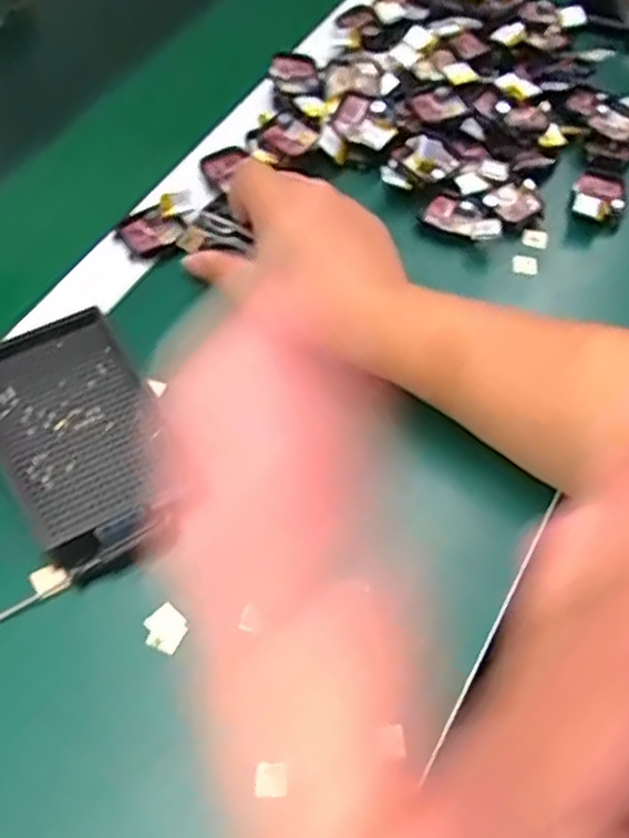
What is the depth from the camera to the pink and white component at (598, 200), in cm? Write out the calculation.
Edges: (599, 173), (599, 227)
True size parallel to the image plane ≈ 3.9 cm
Apparent size = 227 - 173 = 54 px
Focal length ≈ 760 px
Distance from the camera = focal length * true size / apparent size = 760 * 3.9 / 54 = 54.9 cm
